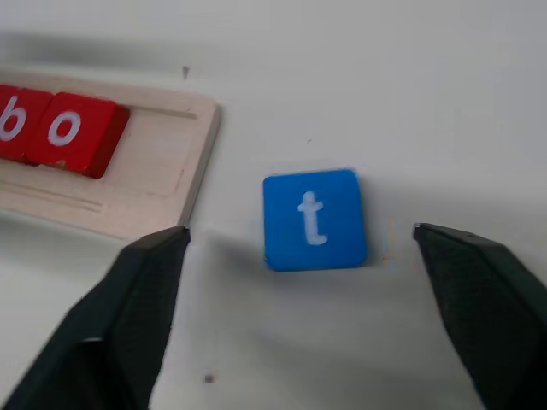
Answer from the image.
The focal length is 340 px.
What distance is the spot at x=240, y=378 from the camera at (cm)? ~10.4 centimetres
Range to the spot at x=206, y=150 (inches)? ~5.4 inches
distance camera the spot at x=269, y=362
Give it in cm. ~10.6 centimetres
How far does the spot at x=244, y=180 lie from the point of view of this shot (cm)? ~13.1 centimetres
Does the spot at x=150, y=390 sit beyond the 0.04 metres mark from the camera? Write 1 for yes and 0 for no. 1
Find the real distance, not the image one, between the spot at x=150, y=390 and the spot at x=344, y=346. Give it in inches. ~2.3 inches
